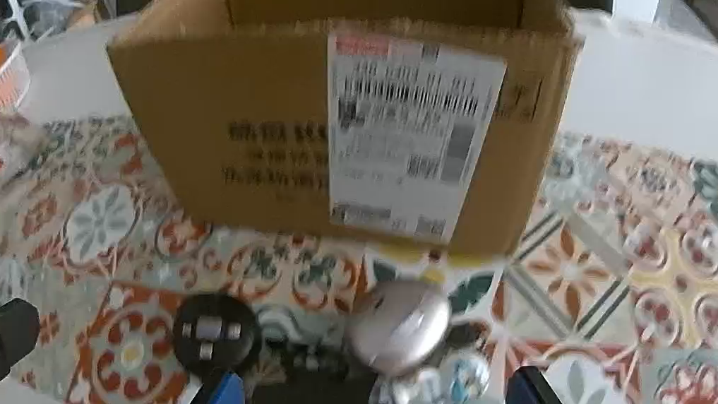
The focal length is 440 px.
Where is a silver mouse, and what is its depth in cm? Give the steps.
Pixel: (400, 331)
Edges: (363, 365), (433, 283)
Apparent size = sqrt((433 - 363)**2 + (365 - 283)**2) = 108 px
Actual size ~ 5.9 cm
Distance = focal length * actual size / apparent size = 440 * 5.9 / 108 = 24.0 cm
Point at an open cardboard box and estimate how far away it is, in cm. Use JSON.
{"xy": [347, 112], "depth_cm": 19.6}
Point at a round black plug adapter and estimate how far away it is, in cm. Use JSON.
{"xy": [214, 335], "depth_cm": 23.0}
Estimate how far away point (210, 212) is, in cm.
28.9
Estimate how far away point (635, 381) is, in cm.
22.5
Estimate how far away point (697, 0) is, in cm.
230.2
